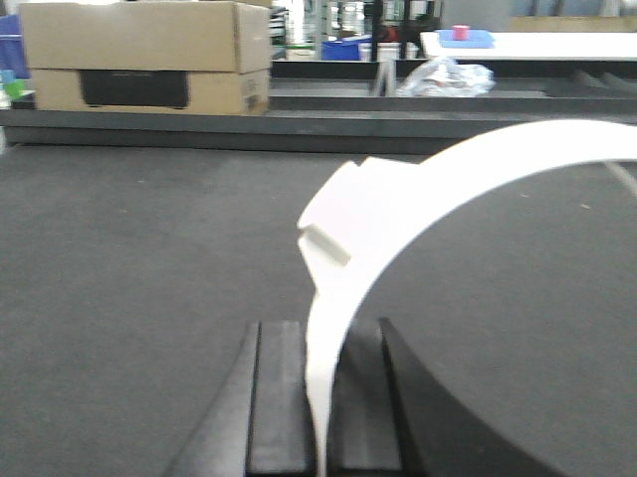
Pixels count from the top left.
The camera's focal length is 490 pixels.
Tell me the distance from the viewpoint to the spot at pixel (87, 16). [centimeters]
97.8
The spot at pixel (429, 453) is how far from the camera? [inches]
2.7
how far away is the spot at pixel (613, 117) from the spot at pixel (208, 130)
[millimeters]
860
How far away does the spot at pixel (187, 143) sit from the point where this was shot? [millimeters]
1049
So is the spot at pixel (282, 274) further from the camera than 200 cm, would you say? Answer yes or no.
No
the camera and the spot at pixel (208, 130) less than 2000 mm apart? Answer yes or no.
Yes
